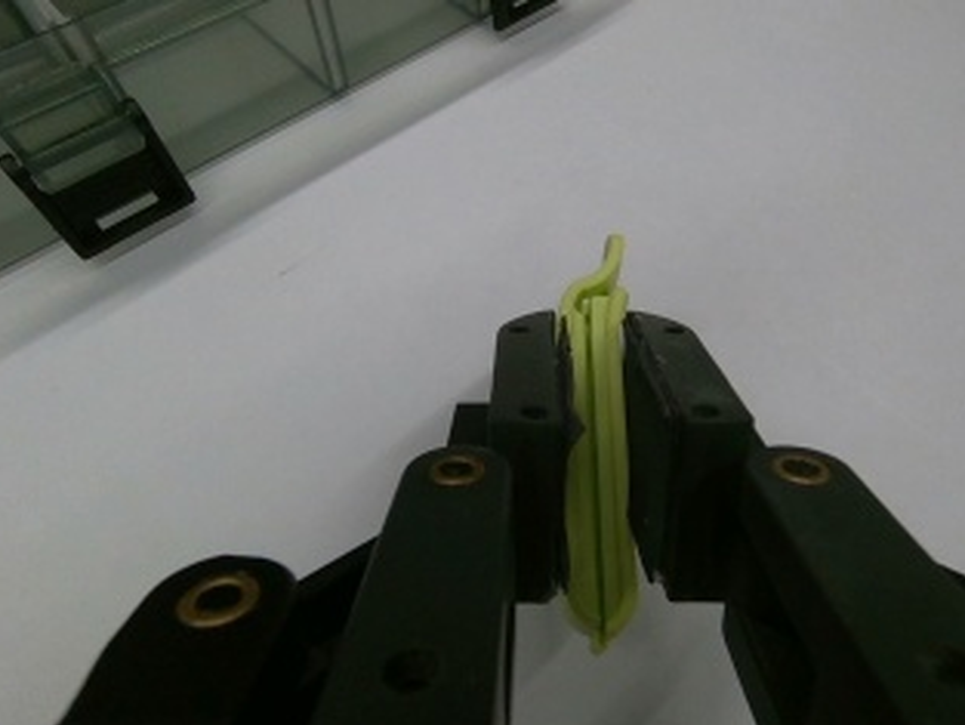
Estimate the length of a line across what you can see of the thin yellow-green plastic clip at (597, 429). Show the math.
Physical span ≈ 5.9 cm
Opposite edges: (594, 273), (602, 649)
Apparent span = sqrt((602 - 594)^2 + (649 - 273)^2) = 376 px
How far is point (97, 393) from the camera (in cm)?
12.9
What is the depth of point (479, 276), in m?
0.145
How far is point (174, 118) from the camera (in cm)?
14.4
